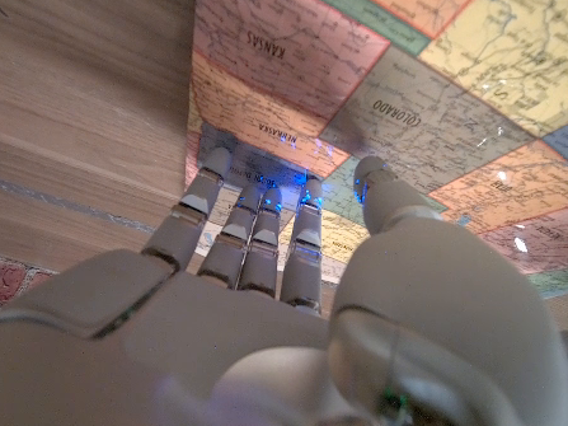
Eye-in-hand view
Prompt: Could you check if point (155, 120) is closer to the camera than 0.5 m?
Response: yes

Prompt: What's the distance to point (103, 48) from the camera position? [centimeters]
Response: 15.5 cm

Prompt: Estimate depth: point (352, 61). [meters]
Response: 0.129 m

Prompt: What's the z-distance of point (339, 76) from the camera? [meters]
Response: 0.135 m

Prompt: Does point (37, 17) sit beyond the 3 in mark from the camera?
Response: yes

